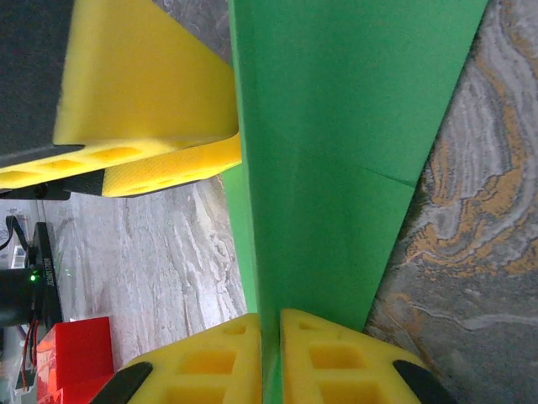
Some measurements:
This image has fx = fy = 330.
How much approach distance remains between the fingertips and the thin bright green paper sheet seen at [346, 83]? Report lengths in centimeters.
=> 2.1 cm
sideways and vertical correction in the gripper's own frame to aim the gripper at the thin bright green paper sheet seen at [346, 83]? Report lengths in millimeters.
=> 19 mm right / 63 mm up
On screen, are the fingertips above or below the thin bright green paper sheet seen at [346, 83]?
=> below
